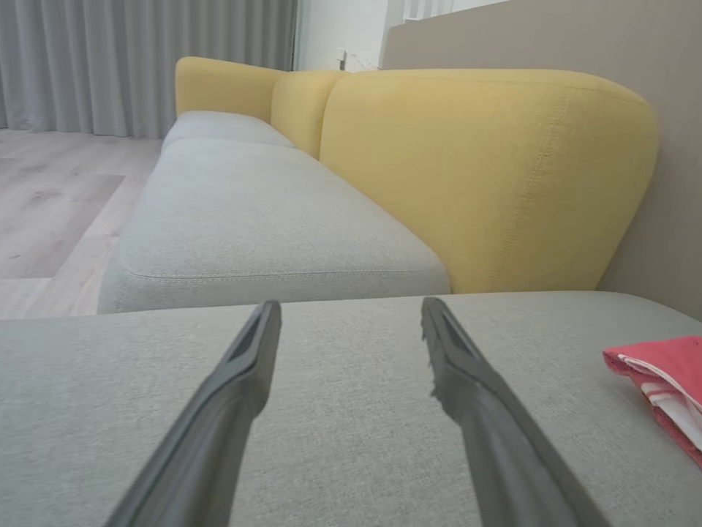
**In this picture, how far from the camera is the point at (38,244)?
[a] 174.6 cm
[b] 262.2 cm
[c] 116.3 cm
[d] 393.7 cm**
[c] 116.3 cm

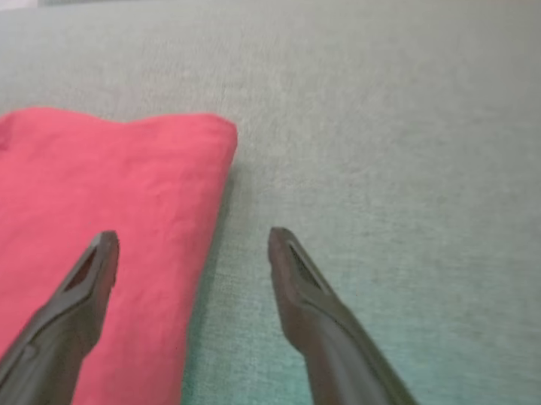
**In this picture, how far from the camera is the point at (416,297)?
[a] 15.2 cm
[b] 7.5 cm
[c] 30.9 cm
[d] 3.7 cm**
[a] 15.2 cm

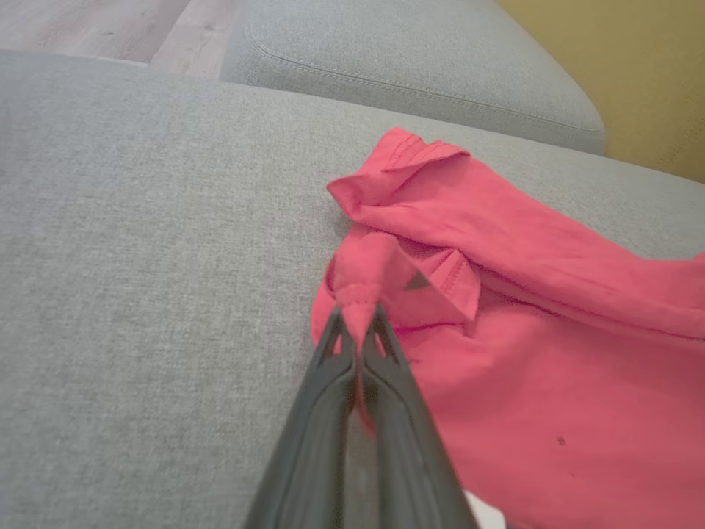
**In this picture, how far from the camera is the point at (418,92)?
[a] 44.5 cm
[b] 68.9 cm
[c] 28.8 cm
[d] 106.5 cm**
[a] 44.5 cm

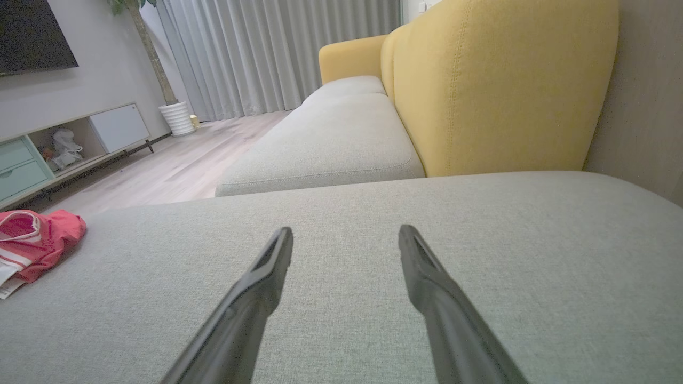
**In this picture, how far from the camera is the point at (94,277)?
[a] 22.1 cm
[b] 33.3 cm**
[b] 33.3 cm

